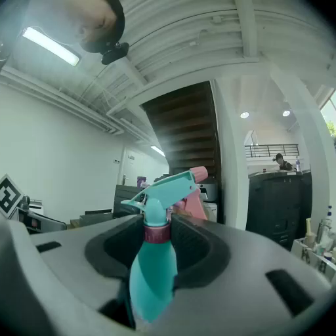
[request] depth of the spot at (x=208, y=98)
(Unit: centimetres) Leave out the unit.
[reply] 143.3
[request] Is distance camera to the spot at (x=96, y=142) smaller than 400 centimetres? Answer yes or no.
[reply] Yes
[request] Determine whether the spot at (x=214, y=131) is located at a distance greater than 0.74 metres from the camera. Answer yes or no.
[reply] Yes
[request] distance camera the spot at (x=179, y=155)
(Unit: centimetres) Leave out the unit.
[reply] 252.5
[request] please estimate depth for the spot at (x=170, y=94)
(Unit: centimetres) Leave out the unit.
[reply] 156.8
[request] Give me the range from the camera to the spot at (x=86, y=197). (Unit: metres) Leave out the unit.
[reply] 1.808
